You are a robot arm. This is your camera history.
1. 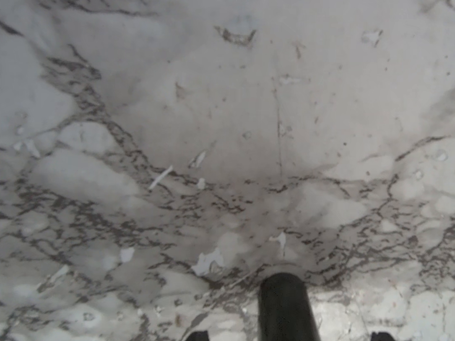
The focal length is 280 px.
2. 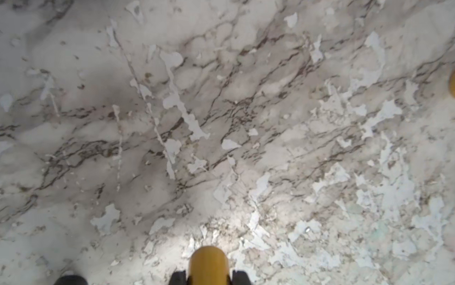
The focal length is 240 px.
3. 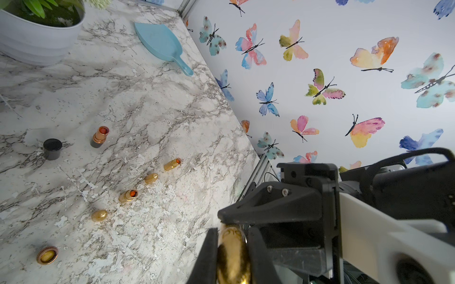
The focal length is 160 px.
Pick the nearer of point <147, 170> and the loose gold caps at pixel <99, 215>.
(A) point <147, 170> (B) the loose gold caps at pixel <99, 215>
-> (B)
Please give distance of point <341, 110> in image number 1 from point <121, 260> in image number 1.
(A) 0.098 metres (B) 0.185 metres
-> (A)
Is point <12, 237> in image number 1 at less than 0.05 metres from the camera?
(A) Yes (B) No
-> (B)
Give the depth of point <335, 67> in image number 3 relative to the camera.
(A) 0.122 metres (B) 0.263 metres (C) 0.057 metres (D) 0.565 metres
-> (D)
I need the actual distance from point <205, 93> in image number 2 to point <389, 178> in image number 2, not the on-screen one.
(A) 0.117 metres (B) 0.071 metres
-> (A)
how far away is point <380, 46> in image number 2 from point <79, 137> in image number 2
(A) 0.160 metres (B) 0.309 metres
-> (A)
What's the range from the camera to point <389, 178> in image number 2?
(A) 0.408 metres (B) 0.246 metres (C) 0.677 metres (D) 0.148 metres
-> (D)
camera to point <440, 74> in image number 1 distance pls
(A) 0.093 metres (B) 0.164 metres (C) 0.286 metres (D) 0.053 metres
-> (A)
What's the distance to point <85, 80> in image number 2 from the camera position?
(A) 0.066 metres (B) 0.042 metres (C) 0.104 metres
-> (C)
